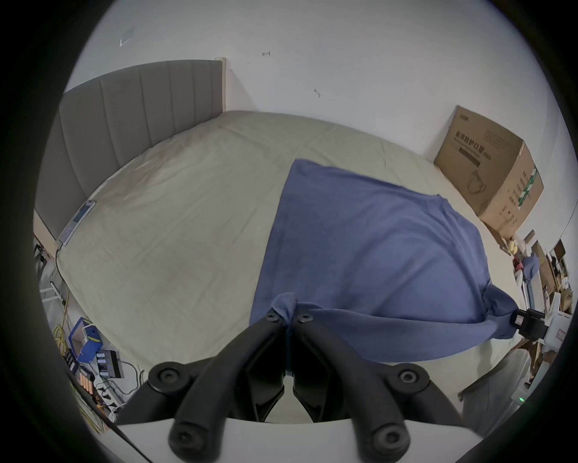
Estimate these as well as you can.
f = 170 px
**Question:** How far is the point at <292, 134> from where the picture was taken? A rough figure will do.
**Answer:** About 58 centimetres from the camera.

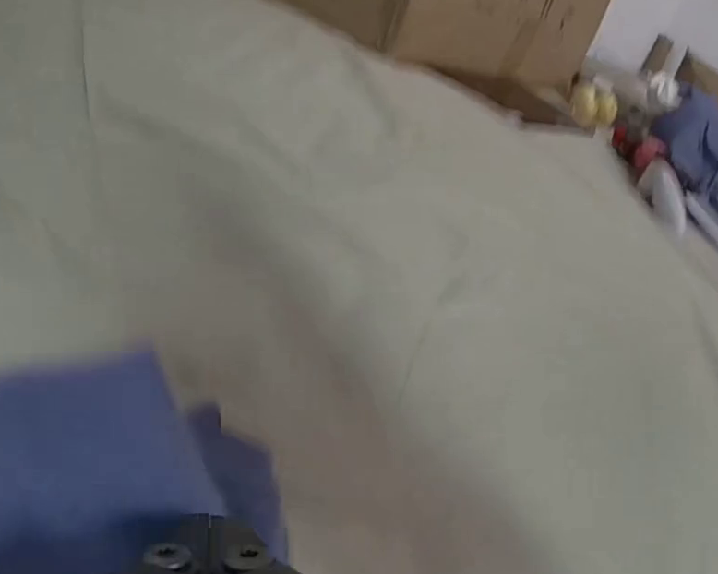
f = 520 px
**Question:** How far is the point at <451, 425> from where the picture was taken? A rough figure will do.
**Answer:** About 23 centimetres from the camera.

